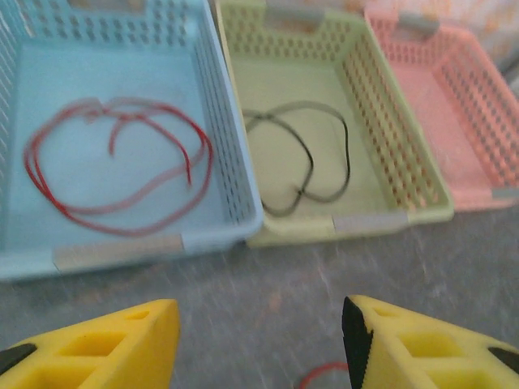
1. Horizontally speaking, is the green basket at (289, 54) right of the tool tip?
Yes
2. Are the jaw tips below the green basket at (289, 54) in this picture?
Yes
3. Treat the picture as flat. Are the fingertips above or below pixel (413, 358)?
Above
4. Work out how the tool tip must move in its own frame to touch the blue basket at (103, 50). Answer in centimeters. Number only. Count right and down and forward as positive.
(-19.0, -6.3, 34.8)
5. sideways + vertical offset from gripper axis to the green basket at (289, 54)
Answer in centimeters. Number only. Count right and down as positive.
(4.0, -5.5)
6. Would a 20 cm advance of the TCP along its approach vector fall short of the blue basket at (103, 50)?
Yes
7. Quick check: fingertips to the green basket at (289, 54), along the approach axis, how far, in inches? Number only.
16.7
